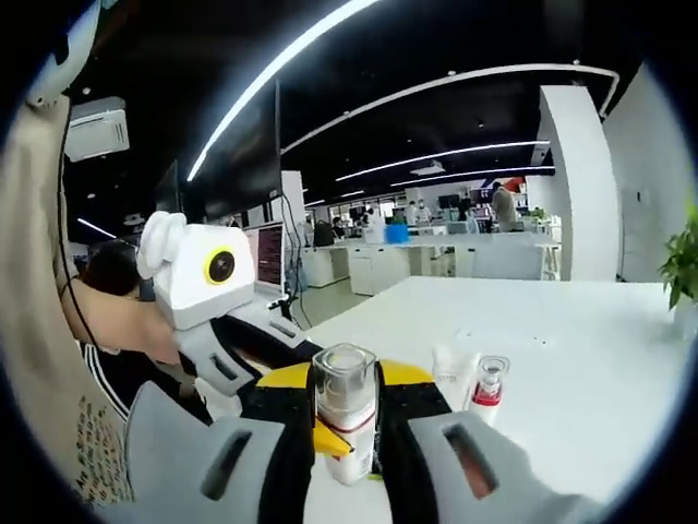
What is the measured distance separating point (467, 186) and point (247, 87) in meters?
4.979

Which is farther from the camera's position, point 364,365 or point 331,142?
point 331,142

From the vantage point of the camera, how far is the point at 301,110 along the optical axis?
262.6 cm

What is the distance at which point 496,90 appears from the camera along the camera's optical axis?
187.1 cm

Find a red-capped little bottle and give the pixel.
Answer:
(488, 388)

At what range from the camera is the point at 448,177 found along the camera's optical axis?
5036mm

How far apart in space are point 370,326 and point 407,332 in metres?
0.130

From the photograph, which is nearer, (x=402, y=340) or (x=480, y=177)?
(x=402, y=340)

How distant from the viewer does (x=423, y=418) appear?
56 millimetres

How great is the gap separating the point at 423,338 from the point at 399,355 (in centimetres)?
10.1

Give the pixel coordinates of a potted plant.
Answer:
[683, 262]

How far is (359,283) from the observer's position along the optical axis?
127.73 inches

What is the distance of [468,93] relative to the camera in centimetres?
211.3

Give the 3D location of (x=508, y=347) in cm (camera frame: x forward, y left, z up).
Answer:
(43.9, -40.2, -21.6)

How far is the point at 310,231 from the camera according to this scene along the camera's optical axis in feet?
13.075

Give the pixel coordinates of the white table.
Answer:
(594, 349)

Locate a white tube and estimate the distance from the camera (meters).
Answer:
(452, 365), 0.229 meters

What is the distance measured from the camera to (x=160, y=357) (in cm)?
14.5

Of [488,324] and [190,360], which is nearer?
[190,360]

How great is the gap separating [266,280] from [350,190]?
500.7 centimetres

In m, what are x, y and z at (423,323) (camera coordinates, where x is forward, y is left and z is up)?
(0.682, -0.242, -0.199)
